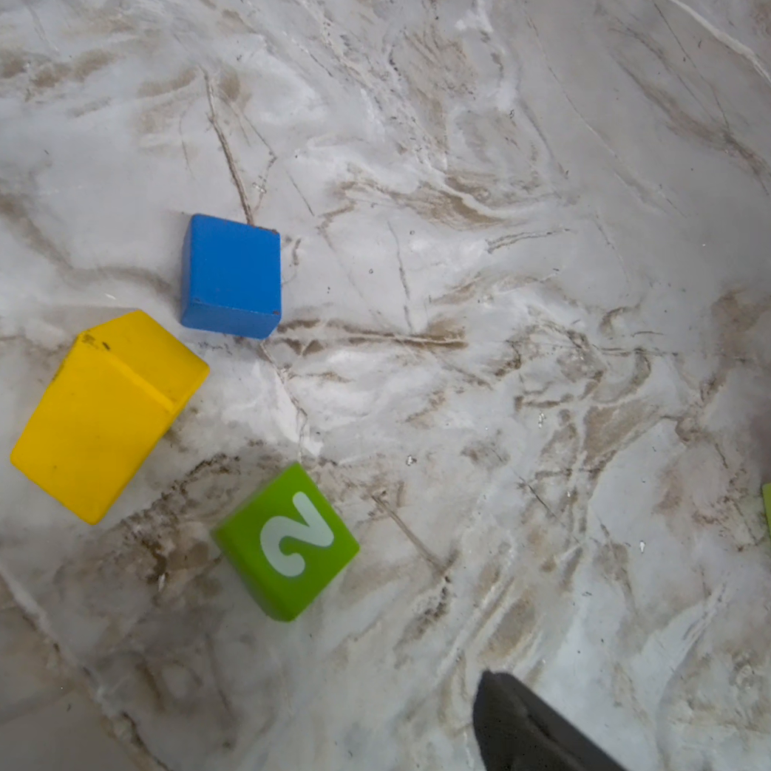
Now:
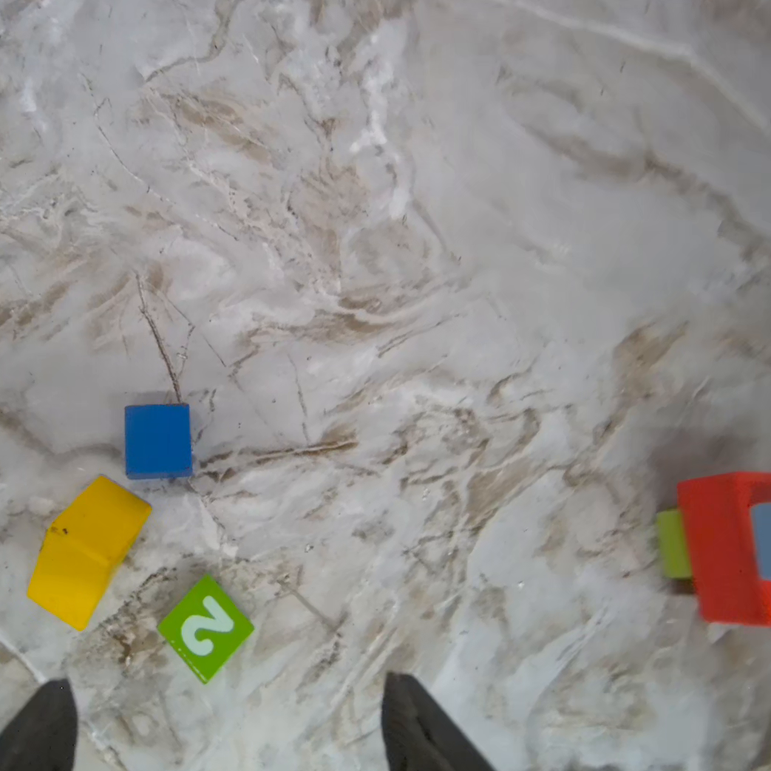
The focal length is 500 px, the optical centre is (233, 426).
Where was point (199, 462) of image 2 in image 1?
[281, 321]
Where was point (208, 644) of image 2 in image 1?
[298, 561]
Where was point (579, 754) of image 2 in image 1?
[711, 759]
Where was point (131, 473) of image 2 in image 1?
[190, 312]
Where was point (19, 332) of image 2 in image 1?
[35, 94]
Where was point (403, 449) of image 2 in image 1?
[517, 362]
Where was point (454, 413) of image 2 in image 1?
[568, 335]
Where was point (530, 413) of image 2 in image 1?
[641, 353]
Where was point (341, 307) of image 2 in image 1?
[448, 186]
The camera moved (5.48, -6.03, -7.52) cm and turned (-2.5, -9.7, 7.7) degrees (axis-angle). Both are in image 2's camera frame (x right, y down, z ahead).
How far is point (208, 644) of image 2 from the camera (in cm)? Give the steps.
Same point in image 1: (298, 561)
Lens distortion: small, but non-square pixels can throw off triangulation
Depth ≈ 20.7 cm
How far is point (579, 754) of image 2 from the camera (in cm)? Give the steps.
Same point in image 1: (711, 759)
Lens distortion: small, but non-square pixels can throw off triangulation
Depth ≈ 22.4 cm
